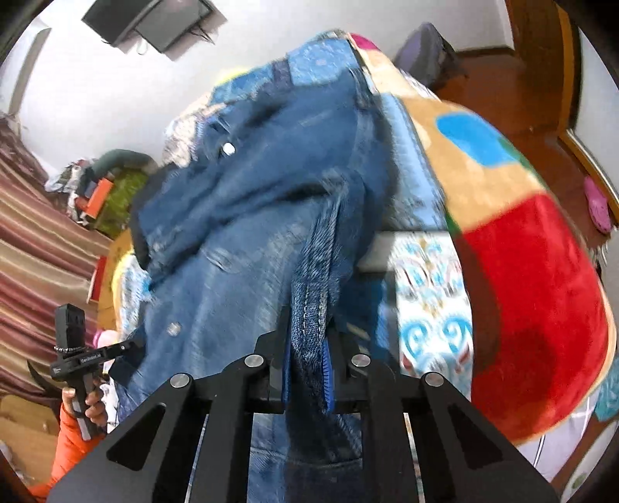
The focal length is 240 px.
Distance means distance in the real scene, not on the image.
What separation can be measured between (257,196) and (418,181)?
0.490 feet

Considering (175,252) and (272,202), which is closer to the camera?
(272,202)

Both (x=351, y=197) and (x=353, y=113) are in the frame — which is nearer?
(x=351, y=197)

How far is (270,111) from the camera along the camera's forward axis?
0.279 metres

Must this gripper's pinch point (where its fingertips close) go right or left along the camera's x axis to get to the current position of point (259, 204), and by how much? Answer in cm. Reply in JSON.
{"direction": "left", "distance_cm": 4.2}

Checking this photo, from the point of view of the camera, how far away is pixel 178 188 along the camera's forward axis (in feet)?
1.293

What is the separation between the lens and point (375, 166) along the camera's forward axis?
16.3 cm

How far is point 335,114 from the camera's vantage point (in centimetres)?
20.9

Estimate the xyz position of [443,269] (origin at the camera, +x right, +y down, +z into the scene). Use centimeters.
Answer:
(8.5, 0.8, 12.5)

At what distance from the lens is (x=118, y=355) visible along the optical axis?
9.23 inches

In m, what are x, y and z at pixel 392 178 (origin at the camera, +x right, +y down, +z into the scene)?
(0.072, -0.062, 0.175)

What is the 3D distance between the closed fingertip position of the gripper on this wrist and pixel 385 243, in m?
0.072

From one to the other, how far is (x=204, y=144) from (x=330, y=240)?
15.22 inches

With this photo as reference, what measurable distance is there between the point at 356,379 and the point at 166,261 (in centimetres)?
36.9

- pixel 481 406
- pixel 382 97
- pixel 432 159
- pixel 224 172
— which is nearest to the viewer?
pixel 481 406

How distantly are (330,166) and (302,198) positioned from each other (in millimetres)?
35

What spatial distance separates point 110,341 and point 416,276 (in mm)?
840

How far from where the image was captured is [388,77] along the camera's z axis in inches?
16.95

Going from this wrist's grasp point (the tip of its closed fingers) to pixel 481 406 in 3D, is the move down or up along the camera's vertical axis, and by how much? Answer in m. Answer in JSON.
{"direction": "down", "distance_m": 0.045}

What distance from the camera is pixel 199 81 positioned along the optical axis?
3.479 feet

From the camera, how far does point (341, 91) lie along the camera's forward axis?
219 millimetres

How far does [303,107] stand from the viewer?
24.3cm

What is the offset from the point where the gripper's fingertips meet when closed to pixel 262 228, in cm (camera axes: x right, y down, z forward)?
(-3.4, -5.9, 6.2)

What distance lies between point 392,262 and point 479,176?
0.396ft

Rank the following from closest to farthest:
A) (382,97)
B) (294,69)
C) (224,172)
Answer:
(382,97) → (224,172) → (294,69)

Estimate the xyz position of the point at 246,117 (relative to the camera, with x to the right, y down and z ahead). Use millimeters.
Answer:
(-81, -202, 301)
